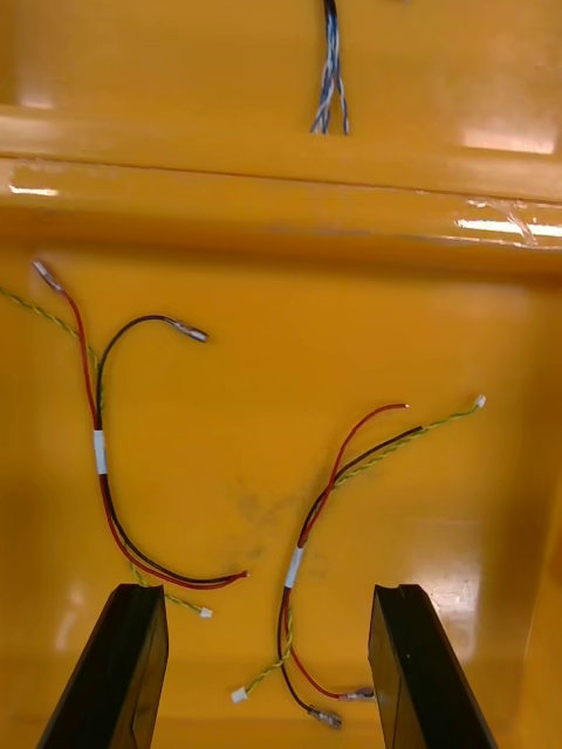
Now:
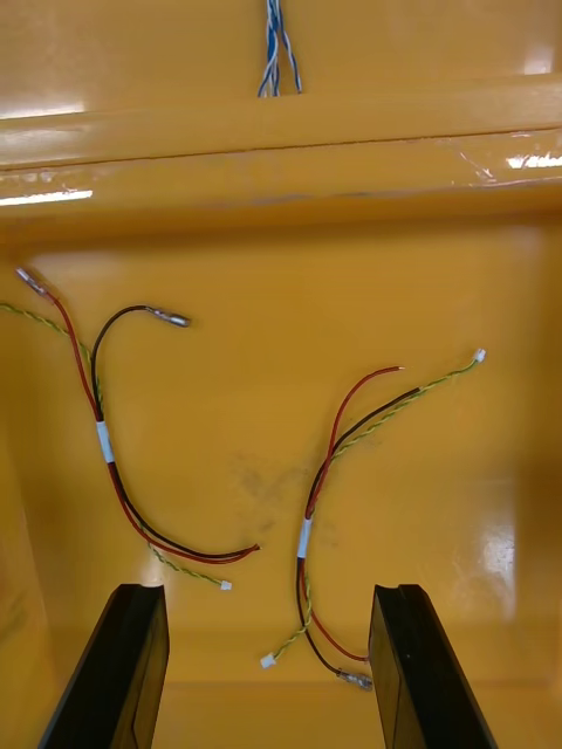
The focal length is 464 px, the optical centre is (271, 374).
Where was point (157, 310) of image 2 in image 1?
[177, 322]
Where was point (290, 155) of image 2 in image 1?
[359, 192]
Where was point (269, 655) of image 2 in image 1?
[241, 689]
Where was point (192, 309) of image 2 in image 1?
[212, 326]
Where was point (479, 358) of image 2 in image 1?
[480, 404]
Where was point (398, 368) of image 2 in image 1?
[405, 405]
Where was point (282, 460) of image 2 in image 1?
[282, 486]
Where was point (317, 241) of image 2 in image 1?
[344, 276]
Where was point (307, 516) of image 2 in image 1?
[299, 545]
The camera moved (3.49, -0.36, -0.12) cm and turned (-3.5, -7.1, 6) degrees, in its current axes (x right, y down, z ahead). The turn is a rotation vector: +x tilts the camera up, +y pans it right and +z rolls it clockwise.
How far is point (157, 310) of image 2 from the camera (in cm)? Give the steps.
Match in image 1: (177, 322)
Lens distortion: small
With the camera's turn undone = (177, 322) rotated by (3.5, 7.1, -6) degrees = (229, 301)
Disparity in x = 229 - 157 = 72 px
Pixels from centre = 229 - 271 = -42 px
Depth = (focal length * move right - pixels from centre * move ahead) / disparity = (464 * 3.49 - (-42) * (-0.12)) / 72 = (1619.36 - 5.04) / 72 = 1614.32 / 72 = 22.4 cm
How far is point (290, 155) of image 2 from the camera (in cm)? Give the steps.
Match in image 1: (359, 192)
Lens distortion: small
With the camera's turn undone = (359, 192) rotated by (3.5, 7.1, -6) degrees = (401, 140)
Disparity in x = 401 - 290 = 111 px
Pixels from centre = 401 - 271 = 130 px
Depth = (focal length * move right - pixels from centre * move ahead) / disparity = (464 * 3.49 - 130 * (-0.12)) / 111 = (1619.36 - (-15.6)) / 111 = 1634.96 / 111 = 14.7 cm
